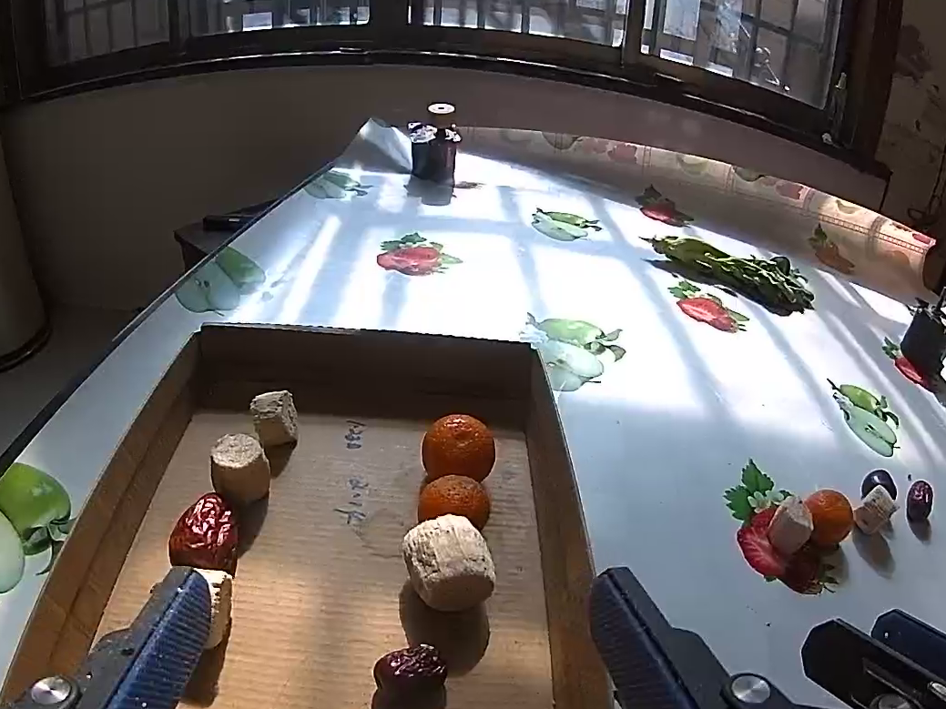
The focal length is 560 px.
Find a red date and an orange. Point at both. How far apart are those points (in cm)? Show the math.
Red date: pixel (203, 540), depth: about 21.6 cm
Orange: pixel (456, 445), depth: about 25.8 cm
Difference across the image: about 11.3 cm
Depth difference = 25.8 - 21.6 = 4.2 cm
Straight-line distance = sqrt(difference across the image^2 + depth difference^2) = sqrt(11.3^2 + 4.2^2) = 12.1 cm
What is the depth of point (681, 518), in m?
0.264
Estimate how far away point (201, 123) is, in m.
1.307
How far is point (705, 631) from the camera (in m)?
0.214
